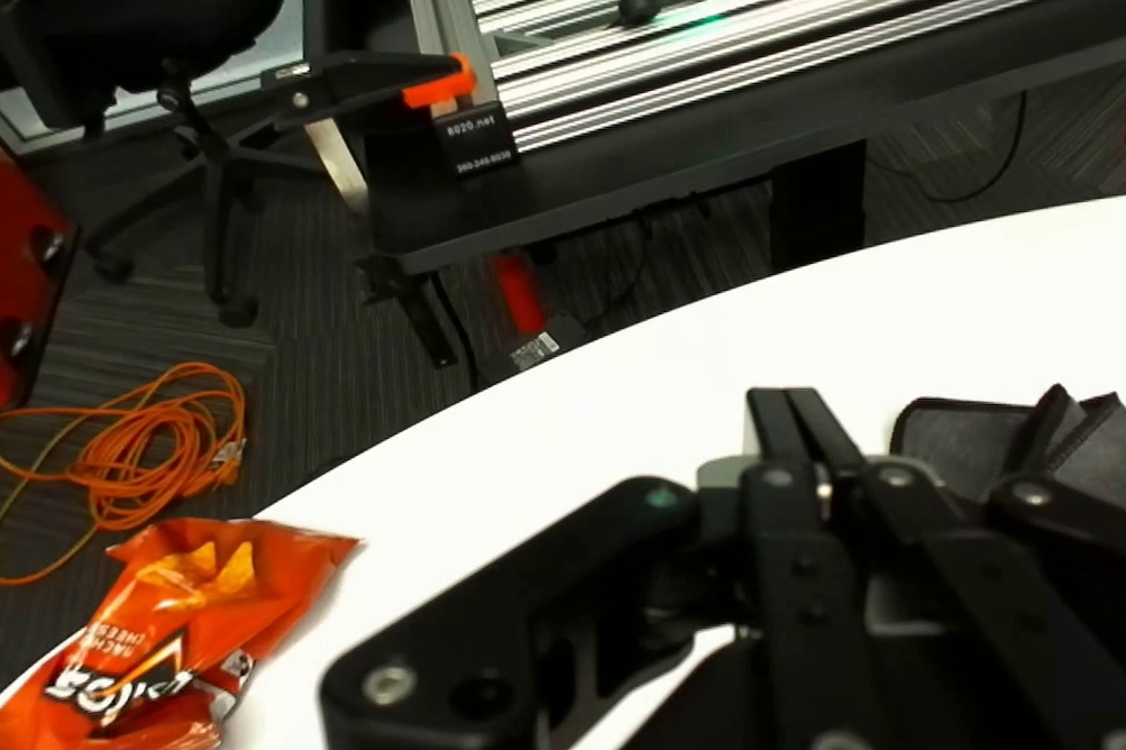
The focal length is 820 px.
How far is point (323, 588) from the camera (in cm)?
41.1
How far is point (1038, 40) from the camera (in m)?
0.454
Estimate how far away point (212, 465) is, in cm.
139.2
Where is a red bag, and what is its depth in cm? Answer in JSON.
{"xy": [166, 639], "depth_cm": 37.9}
